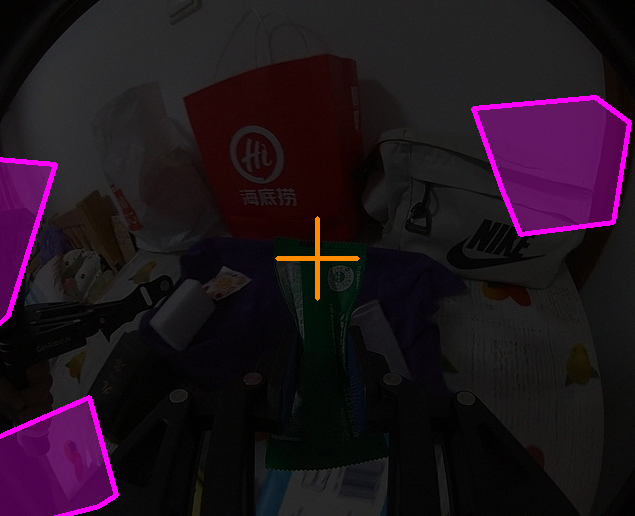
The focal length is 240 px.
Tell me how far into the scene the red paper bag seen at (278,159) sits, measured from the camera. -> 28.8 cm from the camera.
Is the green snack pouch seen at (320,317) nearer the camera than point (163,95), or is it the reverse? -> The green snack pouch seen at (320,317).
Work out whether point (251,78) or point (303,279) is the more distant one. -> Farther: point (251,78)
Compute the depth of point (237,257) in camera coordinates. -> Looks like 36.4 cm.
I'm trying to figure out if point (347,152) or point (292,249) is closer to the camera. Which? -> Point (292,249), by the look of it.
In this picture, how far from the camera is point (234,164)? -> That's 31.3 cm.
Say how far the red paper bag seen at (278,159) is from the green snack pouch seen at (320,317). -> 24.6 cm
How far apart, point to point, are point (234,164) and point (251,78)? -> Straight line: 13.0 cm.
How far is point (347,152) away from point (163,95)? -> About 45.3 cm apart.
